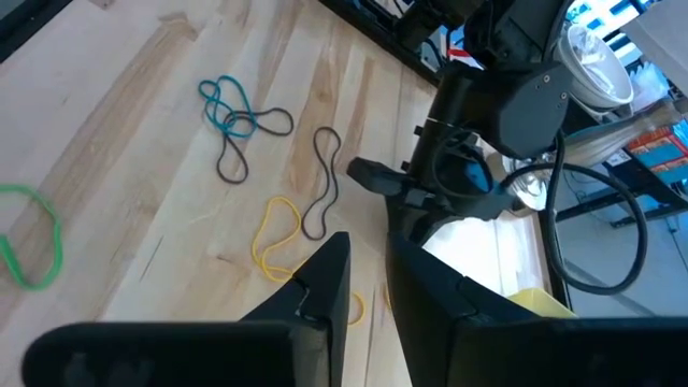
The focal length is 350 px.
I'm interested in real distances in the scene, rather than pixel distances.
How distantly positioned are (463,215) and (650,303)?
11.663 ft

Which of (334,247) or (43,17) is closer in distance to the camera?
(334,247)

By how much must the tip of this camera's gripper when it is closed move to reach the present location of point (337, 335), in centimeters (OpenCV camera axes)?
(-1.1, 1.0, -3.9)

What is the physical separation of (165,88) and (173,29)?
0.251ft

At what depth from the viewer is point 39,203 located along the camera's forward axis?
236mm

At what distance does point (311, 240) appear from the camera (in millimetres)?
348

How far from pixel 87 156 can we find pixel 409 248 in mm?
275

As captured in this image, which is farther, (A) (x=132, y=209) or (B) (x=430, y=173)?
(B) (x=430, y=173)

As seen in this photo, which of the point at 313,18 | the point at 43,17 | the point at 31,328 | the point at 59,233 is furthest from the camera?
the point at 313,18

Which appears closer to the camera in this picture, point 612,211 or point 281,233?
point 281,233

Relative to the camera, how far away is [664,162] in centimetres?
131.2

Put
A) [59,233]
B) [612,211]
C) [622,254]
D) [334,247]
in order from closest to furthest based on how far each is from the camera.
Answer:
[334,247], [59,233], [622,254], [612,211]

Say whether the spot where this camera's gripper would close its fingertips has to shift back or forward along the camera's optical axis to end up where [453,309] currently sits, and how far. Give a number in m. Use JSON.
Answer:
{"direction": "back", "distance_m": 0.047}

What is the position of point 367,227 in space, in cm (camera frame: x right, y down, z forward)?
(2.9, 4.0, 39.7)

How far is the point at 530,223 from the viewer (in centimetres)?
61.9

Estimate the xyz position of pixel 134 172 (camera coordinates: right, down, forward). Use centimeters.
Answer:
(-16.6, -1.6, 27.9)

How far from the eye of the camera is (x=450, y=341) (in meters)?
0.06

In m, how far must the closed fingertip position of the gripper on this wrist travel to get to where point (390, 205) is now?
0.28

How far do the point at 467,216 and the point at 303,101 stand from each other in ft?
0.75

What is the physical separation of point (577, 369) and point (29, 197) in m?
0.31

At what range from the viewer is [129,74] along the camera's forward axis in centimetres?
30.9

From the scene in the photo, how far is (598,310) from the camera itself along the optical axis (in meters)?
2.38

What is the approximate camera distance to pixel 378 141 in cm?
47.0

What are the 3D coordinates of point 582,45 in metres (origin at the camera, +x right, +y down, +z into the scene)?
(0.813, -0.494, 1.168)

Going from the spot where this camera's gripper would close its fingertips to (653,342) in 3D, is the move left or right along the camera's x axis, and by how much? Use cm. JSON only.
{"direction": "right", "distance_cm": 2.0}

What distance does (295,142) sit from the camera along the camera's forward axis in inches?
15.21

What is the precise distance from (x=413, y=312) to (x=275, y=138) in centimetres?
31.8
